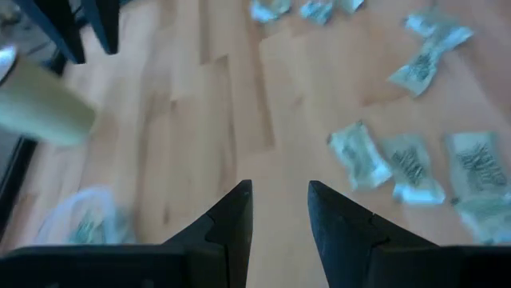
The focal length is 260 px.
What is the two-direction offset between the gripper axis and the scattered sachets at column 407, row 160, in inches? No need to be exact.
right 4 in; down 1 in
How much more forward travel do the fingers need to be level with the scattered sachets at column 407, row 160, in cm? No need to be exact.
9 cm
